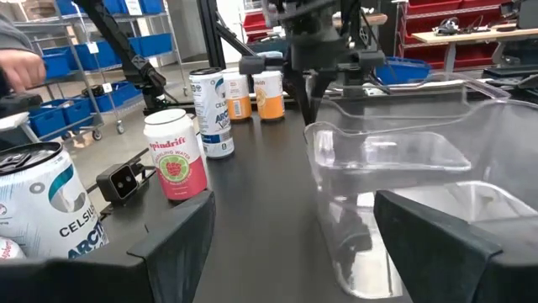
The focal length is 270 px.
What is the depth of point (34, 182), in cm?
18.1
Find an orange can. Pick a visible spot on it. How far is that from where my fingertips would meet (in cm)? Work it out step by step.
Where the fingertips would meet: pixel (296, 200), depth ≈ 10.9 cm
Orange can: pixel (267, 80), depth ≈ 61.6 cm
Ahead = object depth - fingertip depth = 61.6 - 10.9 = 50.7 cm
Right of the fingertips ≈ -1.5 cm
Down from the fingertips ≈ -18.4 cm
Total distance = sqrt(ahead^2 + right^2 + down^2) = sqrt(50.7^2 + (-1.5)^2 + (-18.4)^2) = 54.0 cm
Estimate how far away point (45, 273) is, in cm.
3.5
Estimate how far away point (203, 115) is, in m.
0.466
